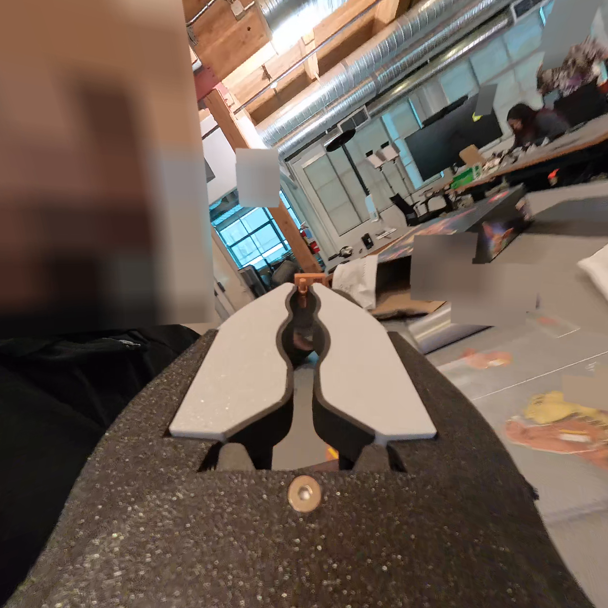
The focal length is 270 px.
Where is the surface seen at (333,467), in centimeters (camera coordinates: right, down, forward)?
(2.6, 15.0, 24.5)

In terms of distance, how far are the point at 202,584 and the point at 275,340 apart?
59 millimetres

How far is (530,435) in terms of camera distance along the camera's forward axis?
0.18 meters

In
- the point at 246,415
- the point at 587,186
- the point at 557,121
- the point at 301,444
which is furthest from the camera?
the point at 557,121

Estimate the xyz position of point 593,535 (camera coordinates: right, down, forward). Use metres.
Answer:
(0.136, 0.109, 0.127)

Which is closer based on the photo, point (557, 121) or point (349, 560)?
point (349, 560)

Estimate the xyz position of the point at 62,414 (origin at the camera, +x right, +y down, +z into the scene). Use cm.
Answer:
(-23.3, 10.8, 26.0)

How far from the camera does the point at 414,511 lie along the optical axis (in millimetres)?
47

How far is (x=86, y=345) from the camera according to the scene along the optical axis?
30.9cm

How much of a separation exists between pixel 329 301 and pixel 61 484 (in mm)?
290

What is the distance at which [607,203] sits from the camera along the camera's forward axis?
0.43 metres

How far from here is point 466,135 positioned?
4.82 meters

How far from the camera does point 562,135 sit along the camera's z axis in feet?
8.03

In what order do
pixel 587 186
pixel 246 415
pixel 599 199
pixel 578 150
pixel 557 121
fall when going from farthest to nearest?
pixel 557 121 → pixel 578 150 → pixel 587 186 → pixel 599 199 → pixel 246 415

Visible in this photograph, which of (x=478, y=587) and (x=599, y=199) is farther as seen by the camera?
(x=599, y=199)

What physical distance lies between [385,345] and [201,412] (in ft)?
0.19

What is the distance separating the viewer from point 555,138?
98.22 inches

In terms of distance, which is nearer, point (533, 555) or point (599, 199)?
point (533, 555)

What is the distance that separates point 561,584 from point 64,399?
370mm

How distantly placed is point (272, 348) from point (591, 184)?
30.96 inches

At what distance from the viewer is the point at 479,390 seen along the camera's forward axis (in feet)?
0.76

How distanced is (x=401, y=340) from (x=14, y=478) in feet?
1.01

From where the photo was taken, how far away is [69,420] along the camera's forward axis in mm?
262
